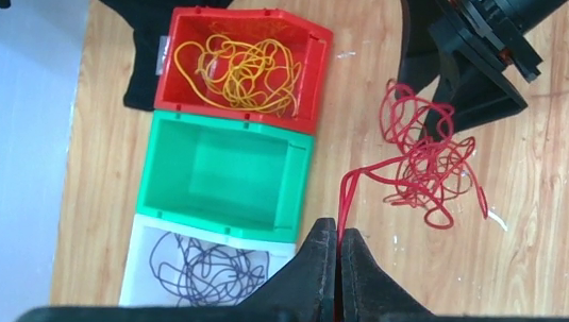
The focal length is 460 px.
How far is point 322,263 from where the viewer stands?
0.341ft

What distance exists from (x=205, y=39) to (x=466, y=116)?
1.261ft

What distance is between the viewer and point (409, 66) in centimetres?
32.9

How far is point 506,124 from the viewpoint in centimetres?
45.4

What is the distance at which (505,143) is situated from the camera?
0.452 meters

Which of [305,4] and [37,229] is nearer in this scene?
[305,4]

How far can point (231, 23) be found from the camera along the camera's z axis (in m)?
0.536

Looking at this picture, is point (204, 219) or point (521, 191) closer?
point (521, 191)

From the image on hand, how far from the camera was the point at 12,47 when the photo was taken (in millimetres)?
631

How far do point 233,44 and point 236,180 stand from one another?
0.556 ft

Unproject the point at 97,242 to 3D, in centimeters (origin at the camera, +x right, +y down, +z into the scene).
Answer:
(-25.8, 11.5, 67.0)

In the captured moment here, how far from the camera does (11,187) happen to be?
0.641m

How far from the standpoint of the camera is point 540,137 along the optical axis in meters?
0.439

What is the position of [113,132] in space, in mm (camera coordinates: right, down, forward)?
(-237, -40, 677)

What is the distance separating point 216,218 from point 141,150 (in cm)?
18.7

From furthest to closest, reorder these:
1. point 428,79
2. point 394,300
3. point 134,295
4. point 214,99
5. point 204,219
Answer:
point 214,99 > point 134,295 > point 204,219 > point 428,79 > point 394,300

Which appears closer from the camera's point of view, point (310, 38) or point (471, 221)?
point (471, 221)

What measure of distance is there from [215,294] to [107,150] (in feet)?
0.866

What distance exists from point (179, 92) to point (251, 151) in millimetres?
109

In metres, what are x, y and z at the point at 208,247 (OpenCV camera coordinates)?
(-0.091, 0.106, 0.577)

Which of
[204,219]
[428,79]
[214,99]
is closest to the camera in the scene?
[428,79]

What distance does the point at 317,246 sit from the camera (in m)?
0.118

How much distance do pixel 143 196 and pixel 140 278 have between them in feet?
0.314
